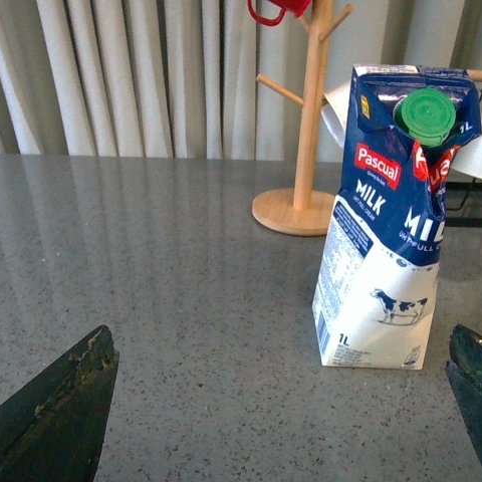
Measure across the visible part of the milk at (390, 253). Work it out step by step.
Real span ≈ 19.9 cm
Endpoints: (371, 366), (422, 69)
Span in the image = sqrt((422 - 371)^2 + (366 - 69)^2) = 301 px
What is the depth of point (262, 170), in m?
0.70
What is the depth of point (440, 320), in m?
0.35
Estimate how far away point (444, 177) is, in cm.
20.9
